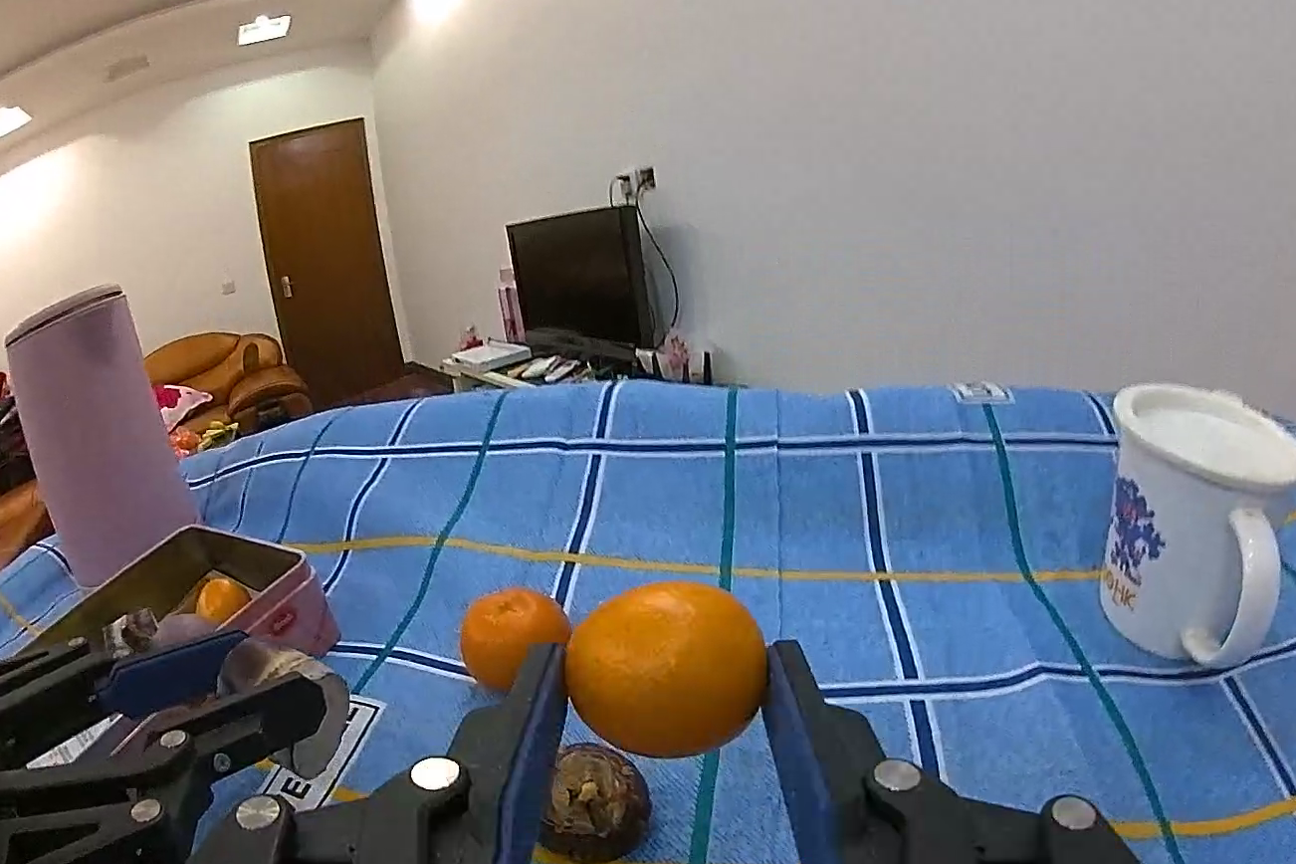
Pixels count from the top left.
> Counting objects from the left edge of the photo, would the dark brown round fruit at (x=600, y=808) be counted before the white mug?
yes
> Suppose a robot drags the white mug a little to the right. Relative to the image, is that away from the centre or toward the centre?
away from the centre
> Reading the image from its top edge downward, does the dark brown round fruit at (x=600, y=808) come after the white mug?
yes
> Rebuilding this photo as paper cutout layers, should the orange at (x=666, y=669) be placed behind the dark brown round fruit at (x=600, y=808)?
no
